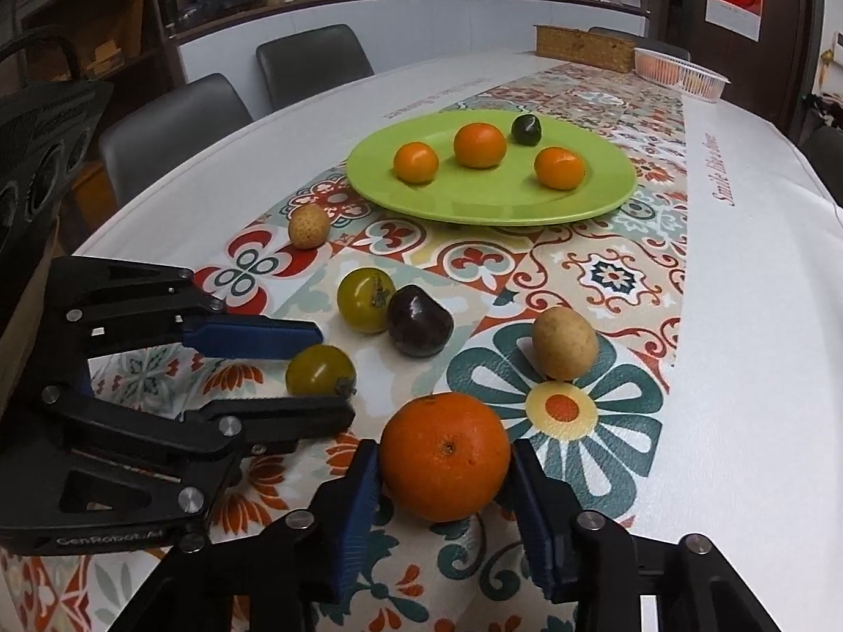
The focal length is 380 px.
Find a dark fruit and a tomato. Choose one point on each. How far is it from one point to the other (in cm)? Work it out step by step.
Dark fruit: at (420, 324), depth: about 14.8 cm
Tomato: at (365, 291), depth: about 15.6 cm
Gap across the image: about 2.8 cm
Depth gap = 15.6 - 14.8 = 0.8 cm
Straight-line distance = sqrt(gap across the image^2 + depth gap^2) = sqrt(2.8^2 + 0.8^2) = 2.9 cm
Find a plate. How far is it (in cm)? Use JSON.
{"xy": [505, 195], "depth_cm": 23.7}
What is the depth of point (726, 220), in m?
0.233
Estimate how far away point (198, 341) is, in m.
0.122
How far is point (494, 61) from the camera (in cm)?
66.8
